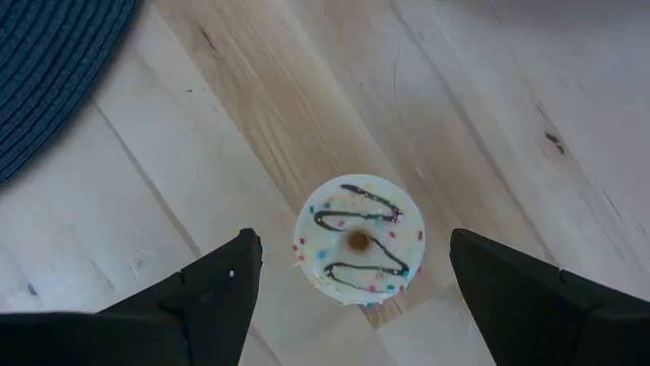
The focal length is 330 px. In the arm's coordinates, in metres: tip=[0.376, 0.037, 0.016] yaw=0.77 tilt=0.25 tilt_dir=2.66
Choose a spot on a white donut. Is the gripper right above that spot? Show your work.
White donut: at (358, 203)
Spot straight below the gripper: (357, 237)
Error right in the picture ≈ 0.001 m
Error up in the picture ≈ 0.012 m
Picture right, in the arm's axes = (cos(yaw), sin(yaw)) = (cos(0.77), sin(0.77)) = (0.718, 0.696)
Picture up, in the arm's axes = (-sin(yaw), cos(yaw)) = (-0.696, 0.718)
Move = error right × picture right + error up × picture up = 0.001 × (0.718, 0.696) + 0.012 × (-0.696, 0.718) = (-0.008, 0.009) m
New position = tip + move = (0.376, 0.037) + (-0.008, 0.009) = (0.368, 0.046) m
Distance to move = √((-0.008)² + 0.009²) = 0.012 m
Lined up (within 0.02 m)? 0.012 < 0.02, so yes
